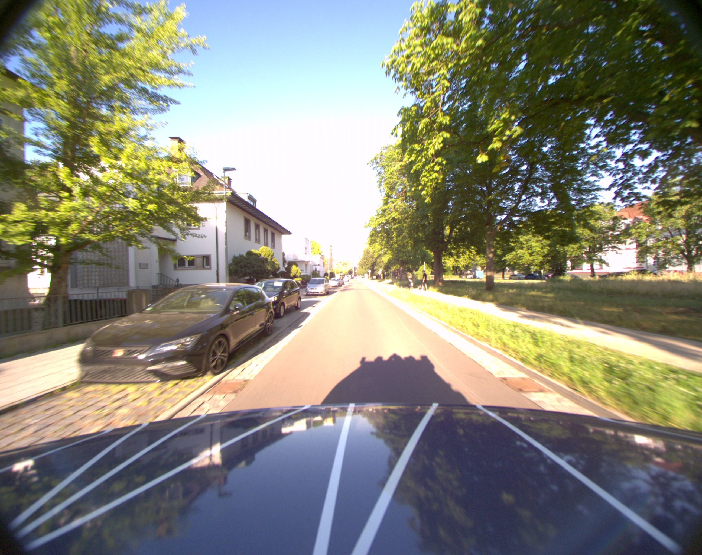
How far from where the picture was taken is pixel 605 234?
32288 mm

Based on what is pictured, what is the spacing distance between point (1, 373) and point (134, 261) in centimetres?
1395

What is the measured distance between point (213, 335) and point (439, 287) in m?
23.5

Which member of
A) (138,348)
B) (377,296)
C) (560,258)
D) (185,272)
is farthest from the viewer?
(560,258)

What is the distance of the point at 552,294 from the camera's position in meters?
15.0

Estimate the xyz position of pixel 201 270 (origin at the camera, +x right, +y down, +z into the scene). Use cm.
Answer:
(-1135, -78, 1860)

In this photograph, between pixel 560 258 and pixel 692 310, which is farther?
pixel 560 258

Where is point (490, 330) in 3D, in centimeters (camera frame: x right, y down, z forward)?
(413, 149, 737)

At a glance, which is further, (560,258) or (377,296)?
(560,258)

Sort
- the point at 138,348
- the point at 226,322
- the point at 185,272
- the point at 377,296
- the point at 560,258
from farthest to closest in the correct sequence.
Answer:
the point at 560,258
the point at 377,296
the point at 185,272
the point at 226,322
the point at 138,348

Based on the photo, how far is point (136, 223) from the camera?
720 cm

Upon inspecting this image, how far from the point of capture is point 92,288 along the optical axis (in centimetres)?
1560

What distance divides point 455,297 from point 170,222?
51.9 feet

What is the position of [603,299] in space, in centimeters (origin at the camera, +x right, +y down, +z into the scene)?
(1220, 94, 1198)

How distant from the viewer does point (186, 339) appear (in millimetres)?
3633

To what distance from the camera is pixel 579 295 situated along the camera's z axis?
13183 mm

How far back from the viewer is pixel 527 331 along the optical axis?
7.42m

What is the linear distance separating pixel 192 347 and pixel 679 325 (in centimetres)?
1106

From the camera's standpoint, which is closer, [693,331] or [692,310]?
[693,331]

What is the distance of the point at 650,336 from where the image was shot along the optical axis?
594cm

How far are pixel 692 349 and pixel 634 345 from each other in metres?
0.79

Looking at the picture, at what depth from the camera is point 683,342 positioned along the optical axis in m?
5.40

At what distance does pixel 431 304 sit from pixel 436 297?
596 cm
